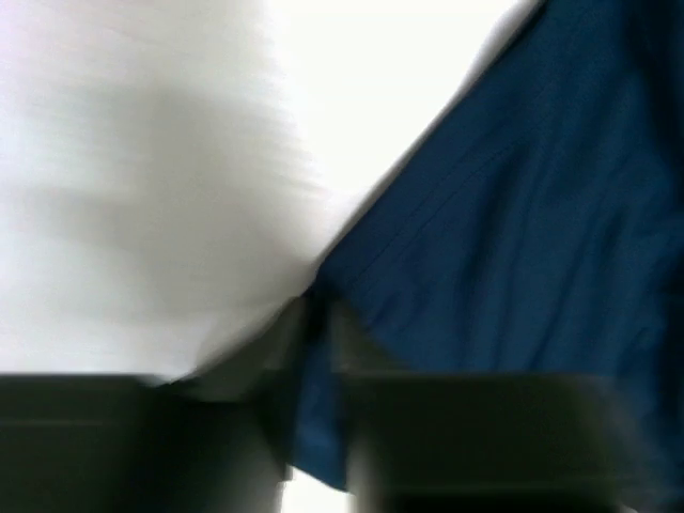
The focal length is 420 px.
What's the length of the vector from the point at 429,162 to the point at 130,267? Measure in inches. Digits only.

4.0

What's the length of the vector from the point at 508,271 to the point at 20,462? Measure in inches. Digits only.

5.9

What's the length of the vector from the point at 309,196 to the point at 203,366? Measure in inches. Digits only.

3.4

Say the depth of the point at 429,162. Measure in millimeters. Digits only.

127

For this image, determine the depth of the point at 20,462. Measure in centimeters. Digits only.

3.0

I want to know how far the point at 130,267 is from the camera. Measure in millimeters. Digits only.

136

